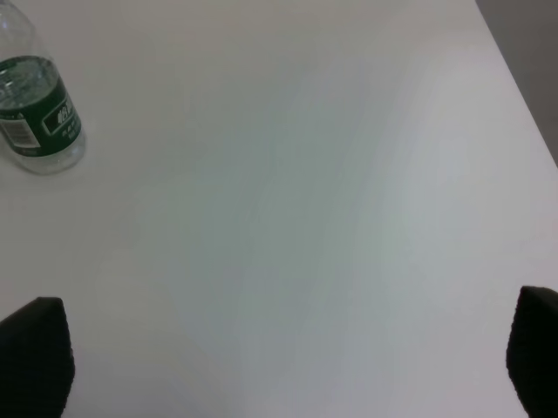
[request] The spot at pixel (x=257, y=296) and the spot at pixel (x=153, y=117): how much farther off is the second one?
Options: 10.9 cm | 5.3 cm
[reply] 10.9 cm
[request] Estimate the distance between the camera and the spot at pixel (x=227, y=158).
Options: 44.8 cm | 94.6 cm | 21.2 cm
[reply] 44.8 cm
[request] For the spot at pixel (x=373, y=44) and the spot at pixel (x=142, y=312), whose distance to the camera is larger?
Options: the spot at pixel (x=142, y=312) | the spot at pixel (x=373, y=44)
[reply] the spot at pixel (x=373, y=44)
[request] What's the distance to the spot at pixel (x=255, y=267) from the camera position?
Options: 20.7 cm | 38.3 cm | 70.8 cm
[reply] 38.3 cm
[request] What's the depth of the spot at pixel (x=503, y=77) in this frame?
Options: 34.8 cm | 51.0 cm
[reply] 51.0 cm
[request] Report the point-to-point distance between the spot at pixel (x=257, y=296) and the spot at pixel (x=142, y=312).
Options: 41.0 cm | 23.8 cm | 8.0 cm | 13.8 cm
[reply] 8.0 cm
